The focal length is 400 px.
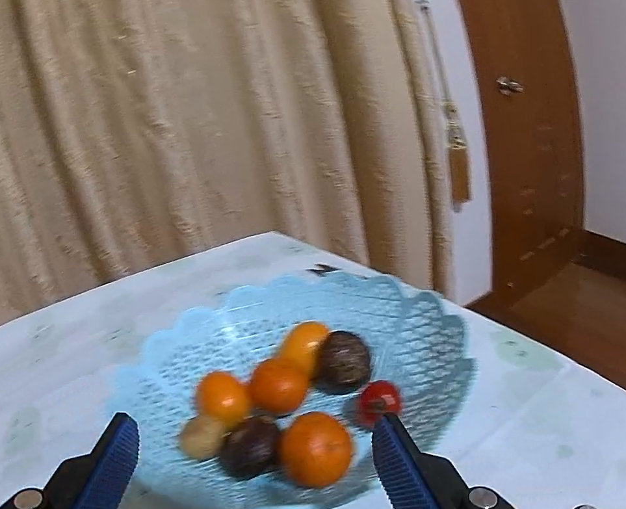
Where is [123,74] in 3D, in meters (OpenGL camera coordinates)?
(-0.338, 0.356, -0.642)

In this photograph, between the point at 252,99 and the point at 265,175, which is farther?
the point at 265,175

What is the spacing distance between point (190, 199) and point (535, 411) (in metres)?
0.656

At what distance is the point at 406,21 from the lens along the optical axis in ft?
2.767

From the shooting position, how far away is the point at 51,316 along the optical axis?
1.491 ft

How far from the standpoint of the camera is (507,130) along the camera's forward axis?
4.583 feet

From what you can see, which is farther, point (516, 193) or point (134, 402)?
point (516, 193)

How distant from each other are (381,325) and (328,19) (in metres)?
0.828

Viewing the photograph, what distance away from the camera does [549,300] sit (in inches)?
65.78

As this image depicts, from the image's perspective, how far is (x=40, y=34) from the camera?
491 millimetres

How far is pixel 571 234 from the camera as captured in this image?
6.203 feet

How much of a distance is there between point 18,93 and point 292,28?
1.896ft

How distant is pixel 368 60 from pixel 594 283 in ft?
5.581

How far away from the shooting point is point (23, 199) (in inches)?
21.59

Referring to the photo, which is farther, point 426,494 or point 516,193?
point 516,193

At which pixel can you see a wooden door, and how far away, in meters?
(509, 85), 1.329 meters

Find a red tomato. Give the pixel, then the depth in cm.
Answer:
(379, 402), 21.3 cm

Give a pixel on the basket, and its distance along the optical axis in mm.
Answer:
[439, 333], 238 mm

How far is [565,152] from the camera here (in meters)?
1.704

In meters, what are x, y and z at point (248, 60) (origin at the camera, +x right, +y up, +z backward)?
(-0.115, 0.401, -0.743)
